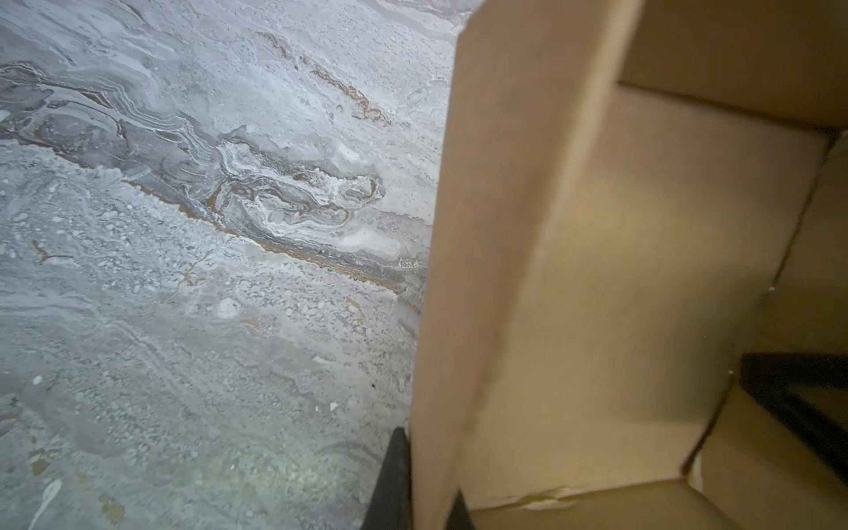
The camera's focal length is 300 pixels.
Q1. How far would my fingertips travel in a straight line to get to the box at pixel (640,249), in millimeters? A rough figure will do.
A1. 112 mm

